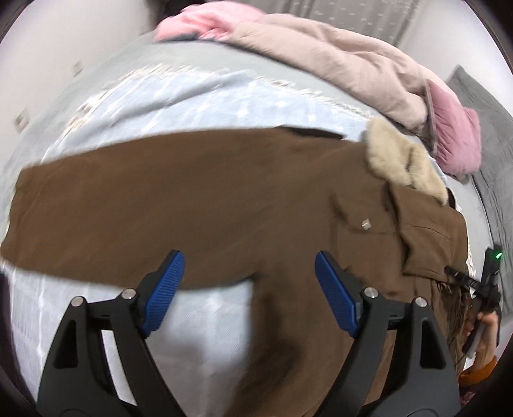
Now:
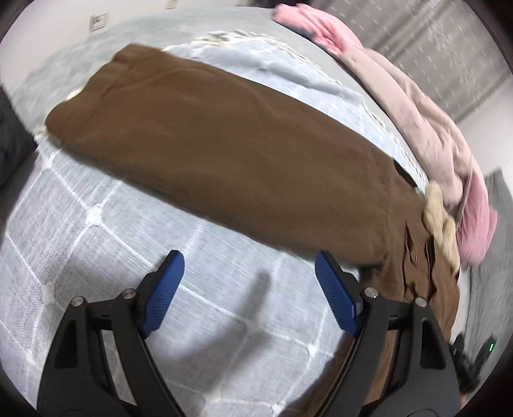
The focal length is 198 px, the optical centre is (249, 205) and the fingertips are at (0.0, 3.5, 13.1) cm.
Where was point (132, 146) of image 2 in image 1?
[40, 254]
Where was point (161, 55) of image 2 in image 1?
[38, 169]
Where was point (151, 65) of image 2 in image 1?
[35, 183]
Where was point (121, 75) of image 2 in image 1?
[21, 205]
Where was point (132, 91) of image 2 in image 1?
[31, 212]
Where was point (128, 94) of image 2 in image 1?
[28, 218]
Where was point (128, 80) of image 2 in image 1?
[26, 205]
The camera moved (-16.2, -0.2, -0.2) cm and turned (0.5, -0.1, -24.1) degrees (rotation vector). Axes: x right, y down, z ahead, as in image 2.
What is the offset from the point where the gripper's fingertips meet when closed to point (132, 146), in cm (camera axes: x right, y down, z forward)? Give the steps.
In image 1: (40, 254)
Lens distortion: too large to triangulate
Estimated depth ≈ 12.9 cm
Right of the camera ≈ -9.1 cm
Down from the camera ≈ -4.6 cm
Offset = (right, down, depth) − fingertips = (-9.1, -4.6, 12.9) − (0.0, 3.5, 13.1) = (-9.1, -8.1, -0.2) cm
Between the fingers? no
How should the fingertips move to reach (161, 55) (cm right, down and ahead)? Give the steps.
In image 1: (38, 169)
Lens distortion: too large to triangulate
Estimated depth ≈ 16.4 cm
Right of the camera ≈ -10.3 cm
Down from the camera ≈ -17.6 cm
Offset = (right, down, depth) − fingertips = (-10.3, -17.6, 16.4) − (0.0, 3.5, 13.1) = (-10.3, -21.1, 3.3) cm
Between the fingers? no
